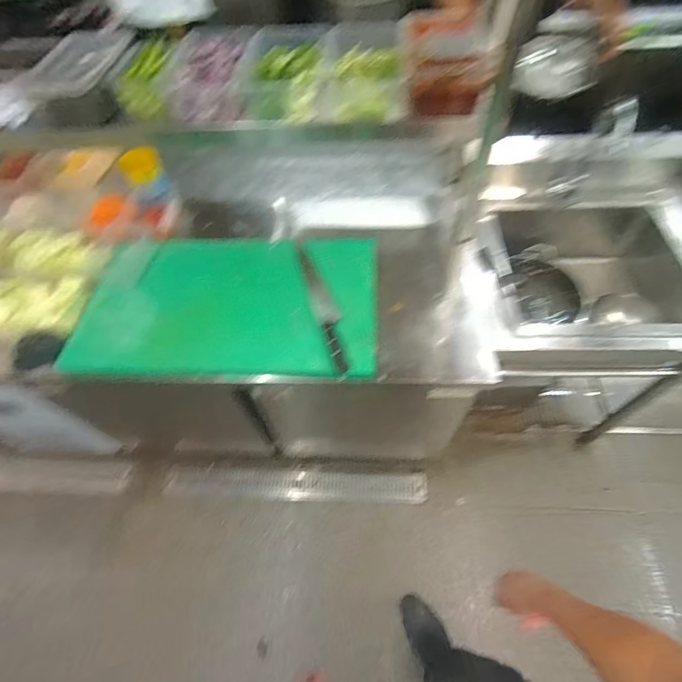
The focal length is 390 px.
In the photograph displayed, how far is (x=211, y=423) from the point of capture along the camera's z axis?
5.495 ft

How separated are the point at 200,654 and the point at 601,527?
1389 mm

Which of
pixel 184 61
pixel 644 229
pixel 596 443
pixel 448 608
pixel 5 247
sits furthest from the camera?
pixel 596 443

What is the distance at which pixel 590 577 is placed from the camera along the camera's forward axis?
1.320m

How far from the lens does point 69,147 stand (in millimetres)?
1246

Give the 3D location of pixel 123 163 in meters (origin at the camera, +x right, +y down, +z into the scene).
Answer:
(-0.599, -0.490, 1.082)

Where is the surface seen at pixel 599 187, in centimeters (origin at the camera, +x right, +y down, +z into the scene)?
(76.6, -45.4, 116.2)

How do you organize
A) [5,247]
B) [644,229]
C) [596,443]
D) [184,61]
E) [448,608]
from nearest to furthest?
[184,61], [5,247], [644,229], [448,608], [596,443]

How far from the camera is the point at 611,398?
1340 mm

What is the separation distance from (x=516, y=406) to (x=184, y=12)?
1.450 m

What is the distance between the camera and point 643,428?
1440 millimetres

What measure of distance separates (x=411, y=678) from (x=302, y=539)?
495mm

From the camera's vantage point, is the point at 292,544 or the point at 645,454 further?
the point at 645,454

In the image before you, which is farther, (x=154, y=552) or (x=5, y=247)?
(x=154, y=552)

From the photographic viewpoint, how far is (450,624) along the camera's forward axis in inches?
48.07

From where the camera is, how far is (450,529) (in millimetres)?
1349

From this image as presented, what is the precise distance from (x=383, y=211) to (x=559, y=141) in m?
0.536

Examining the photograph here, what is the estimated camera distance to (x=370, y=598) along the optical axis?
1.263 m

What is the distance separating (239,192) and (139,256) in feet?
1.314

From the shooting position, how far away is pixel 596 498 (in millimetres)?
1410

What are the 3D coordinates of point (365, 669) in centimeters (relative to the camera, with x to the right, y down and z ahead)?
(7.3, 97.0, 116.0)

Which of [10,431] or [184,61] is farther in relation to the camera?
[10,431]

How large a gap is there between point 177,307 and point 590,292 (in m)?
1.176
